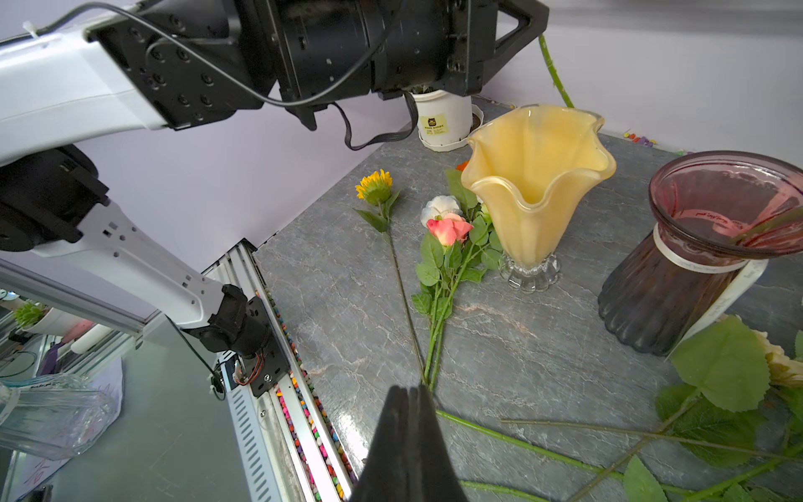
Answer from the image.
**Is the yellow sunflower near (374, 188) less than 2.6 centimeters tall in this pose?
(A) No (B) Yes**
A

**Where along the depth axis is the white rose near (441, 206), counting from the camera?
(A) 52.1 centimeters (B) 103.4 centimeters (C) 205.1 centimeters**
A

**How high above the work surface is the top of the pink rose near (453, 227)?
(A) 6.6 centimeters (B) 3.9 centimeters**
A

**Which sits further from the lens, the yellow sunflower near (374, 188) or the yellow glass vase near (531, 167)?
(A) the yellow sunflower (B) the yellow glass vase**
A

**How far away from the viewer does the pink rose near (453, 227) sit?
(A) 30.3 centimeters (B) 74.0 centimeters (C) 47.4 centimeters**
C

